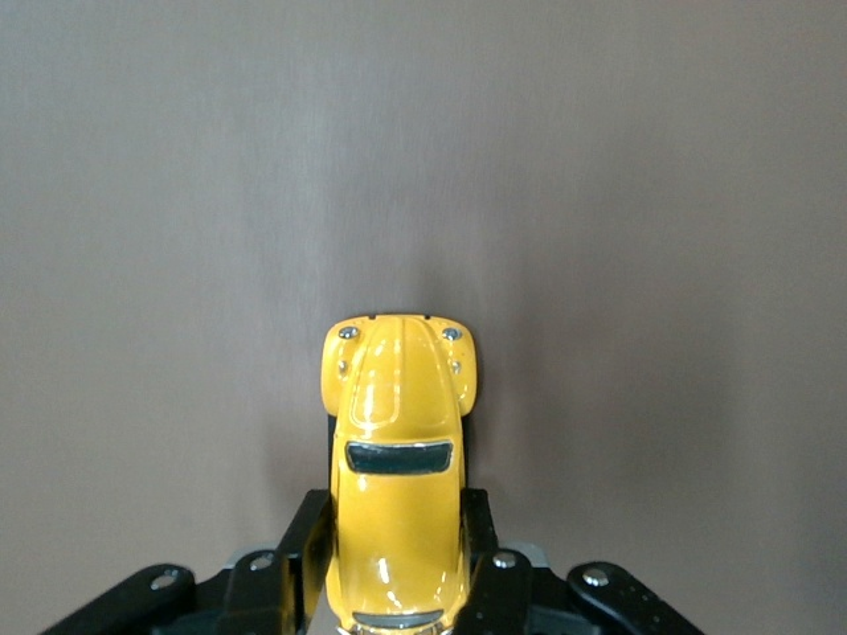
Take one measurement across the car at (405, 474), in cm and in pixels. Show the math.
Actual size ~ 4.0 cm
Opposite edges: (330, 474), (465, 474)
Apparent size = 465 - 330 = 135 px
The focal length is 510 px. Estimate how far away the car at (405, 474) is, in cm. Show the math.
Distance = focal length * actual size / apparent size = 510 * 4.0 / 135 = 15.1 cm
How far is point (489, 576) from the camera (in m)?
0.11
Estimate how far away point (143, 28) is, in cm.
16.2
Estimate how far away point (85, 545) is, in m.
0.18
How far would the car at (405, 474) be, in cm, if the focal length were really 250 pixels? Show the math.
Distance = focal length * actual size / apparent size = 250 * 4.0 / 135 = 7.4 cm
